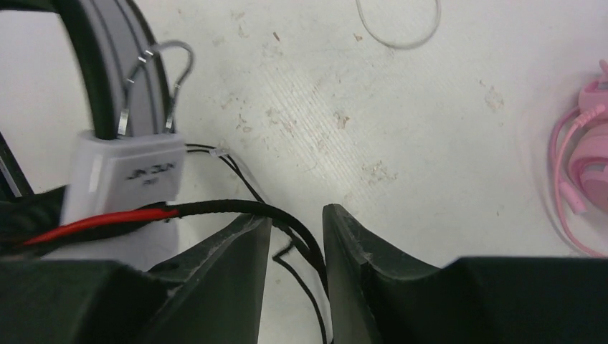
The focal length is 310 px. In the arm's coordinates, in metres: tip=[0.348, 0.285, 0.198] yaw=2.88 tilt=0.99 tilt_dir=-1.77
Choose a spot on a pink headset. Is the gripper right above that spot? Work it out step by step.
Pink headset: at (588, 171)
Where the gripper would land: (316, 207)
Gap right in the picture ≈ 0.240 m
Gap up in the picture ≈ 0.031 m
Picture right, in the arm's axes = (cos(yaw), sin(yaw)) = (cos(2.88), sin(2.88)) = (-0.966, 0.259)
Picture up, in the arm's axes = (-sin(yaw), cos(yaw)) = (-0.259, -0.966)
Move = gap right × picture right + gap up × picture up = 0.240 × (-0.966, 0.259) + 0.031 × (-0.259, -0.966) = (-0.240, 0.032) m
Goal = tip + move = (0.348, 0.285) + (-0.240, 0.032) = (0.108, 0.317) m
Length of the move = √((-0.240)² + 0.032²) = 0.242 m
Lined up (within 0.02 m)? 0.242 ≥ 0.02, so no
